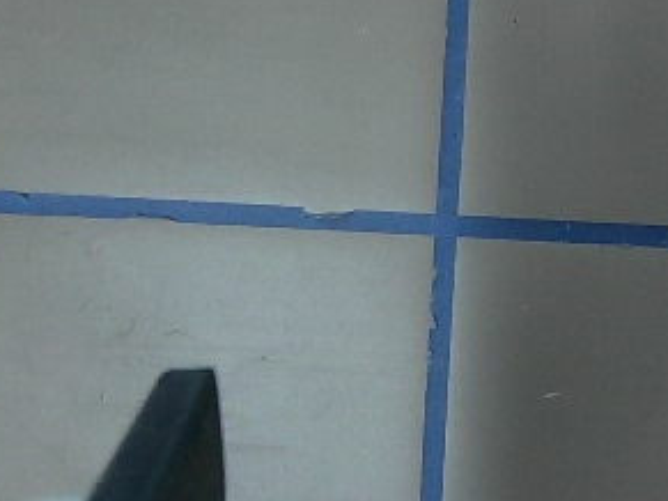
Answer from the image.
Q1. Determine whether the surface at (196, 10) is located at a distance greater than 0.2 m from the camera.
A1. Yes

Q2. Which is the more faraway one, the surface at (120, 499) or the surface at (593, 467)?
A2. The surface at (593, 467) is the more distant one.

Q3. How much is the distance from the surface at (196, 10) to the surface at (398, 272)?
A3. Estimated: 0.145 m.

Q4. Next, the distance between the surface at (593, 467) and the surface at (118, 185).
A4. Straight line: 0.245 m.

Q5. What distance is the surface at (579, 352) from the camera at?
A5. Looks like 0.472 m.

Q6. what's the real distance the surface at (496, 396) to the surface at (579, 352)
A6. 0.041 m

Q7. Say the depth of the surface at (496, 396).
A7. Maybe 0.481 m.

